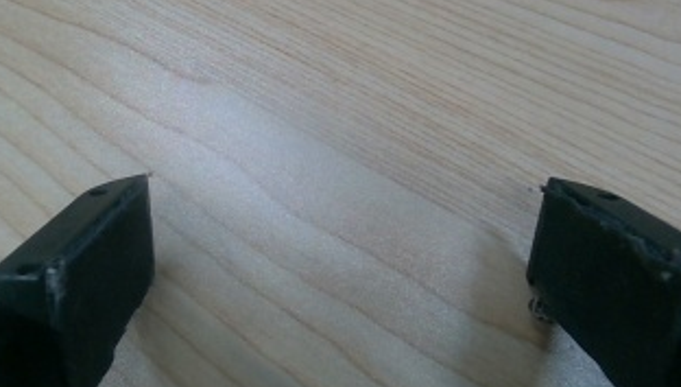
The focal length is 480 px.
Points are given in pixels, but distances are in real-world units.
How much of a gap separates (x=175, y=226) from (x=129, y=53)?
0.180 ft

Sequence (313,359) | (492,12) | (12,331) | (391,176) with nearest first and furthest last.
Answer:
(12,331), (313,359), (391,176), (492,12)

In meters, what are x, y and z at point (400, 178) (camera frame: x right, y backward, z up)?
(0.014, -0.115, 0.004)

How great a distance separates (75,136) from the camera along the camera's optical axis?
0.368 feet

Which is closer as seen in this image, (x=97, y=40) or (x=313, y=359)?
(x=313, y=359)

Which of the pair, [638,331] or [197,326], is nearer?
[638,331]

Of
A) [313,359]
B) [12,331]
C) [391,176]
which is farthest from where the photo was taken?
[391,176]

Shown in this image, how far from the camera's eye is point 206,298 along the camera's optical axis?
0.321 ft

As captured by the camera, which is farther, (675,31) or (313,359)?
(675,31)

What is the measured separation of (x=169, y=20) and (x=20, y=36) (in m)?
0.042

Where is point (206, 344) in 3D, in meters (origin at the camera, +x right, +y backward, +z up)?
(-0.027, -0.094, -0.030)

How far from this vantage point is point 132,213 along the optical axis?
0.258ft

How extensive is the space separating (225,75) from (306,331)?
0.070m

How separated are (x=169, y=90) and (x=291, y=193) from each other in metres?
0.044

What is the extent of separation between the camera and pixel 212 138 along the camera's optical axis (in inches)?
4.53

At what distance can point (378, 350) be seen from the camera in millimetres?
97

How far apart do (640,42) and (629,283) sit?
3.90 inches

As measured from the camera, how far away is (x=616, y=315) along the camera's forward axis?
0.241 feet

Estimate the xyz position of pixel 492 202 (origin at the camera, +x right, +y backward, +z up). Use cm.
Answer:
(3.5, -11.4, -0.2)

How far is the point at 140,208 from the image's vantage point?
0.082 m

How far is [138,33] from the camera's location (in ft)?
0.421

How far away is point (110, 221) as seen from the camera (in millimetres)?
71
